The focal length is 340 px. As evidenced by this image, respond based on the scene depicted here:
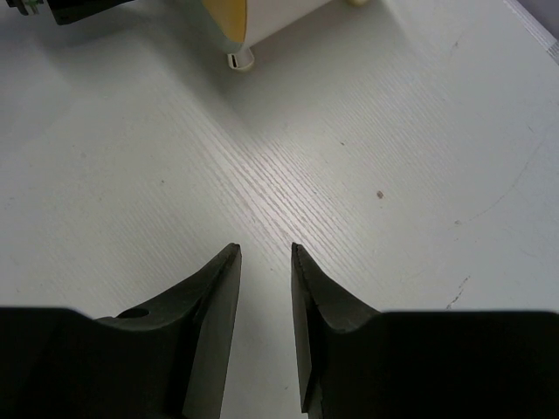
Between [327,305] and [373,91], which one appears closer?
[327,305]

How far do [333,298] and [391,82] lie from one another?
27.7 cm

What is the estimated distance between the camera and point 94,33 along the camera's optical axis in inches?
11.69

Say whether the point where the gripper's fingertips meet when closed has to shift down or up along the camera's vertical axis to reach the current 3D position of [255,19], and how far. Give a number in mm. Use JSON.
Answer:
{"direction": "up", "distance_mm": 137}

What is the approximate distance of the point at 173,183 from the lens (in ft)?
0.947

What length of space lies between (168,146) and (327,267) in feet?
0.560

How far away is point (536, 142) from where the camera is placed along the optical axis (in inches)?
12.31

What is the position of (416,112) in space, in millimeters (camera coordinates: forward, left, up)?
(308, -123, 93)

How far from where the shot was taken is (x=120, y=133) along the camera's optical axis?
0.290 metres

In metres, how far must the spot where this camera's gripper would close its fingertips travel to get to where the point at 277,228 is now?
0.141

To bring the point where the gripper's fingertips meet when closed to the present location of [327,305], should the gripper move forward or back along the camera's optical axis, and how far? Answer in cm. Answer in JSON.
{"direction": "back", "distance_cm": 6.6}

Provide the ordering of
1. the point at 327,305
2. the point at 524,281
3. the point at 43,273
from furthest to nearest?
1. the point at 524,281
2. the point at 43,273
3. the point at 327,305

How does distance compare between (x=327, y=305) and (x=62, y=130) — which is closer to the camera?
(x=327, y=305)

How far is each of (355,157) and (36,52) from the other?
292 millimetres

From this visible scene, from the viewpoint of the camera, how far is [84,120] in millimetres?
289

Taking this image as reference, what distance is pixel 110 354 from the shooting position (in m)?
0.045

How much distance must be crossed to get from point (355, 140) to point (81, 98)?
239 millimetres

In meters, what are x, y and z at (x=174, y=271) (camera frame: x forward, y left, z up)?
(0.282, 0.087, -0.047)

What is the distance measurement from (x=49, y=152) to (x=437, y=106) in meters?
0.342

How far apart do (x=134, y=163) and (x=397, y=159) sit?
0.747 ft

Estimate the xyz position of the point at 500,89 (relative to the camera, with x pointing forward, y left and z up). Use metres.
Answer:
(0.315, -0.205, 0.117)

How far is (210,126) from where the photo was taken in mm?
295

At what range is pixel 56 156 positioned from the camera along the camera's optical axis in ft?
0.935

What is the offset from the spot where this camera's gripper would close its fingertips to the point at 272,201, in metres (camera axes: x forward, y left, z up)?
(0.143, 0.000, 0.028)

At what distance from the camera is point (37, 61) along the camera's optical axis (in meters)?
0.292

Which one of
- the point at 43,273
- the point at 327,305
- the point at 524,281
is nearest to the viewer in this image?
the point at 327,305

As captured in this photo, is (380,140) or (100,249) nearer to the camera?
(100,249)
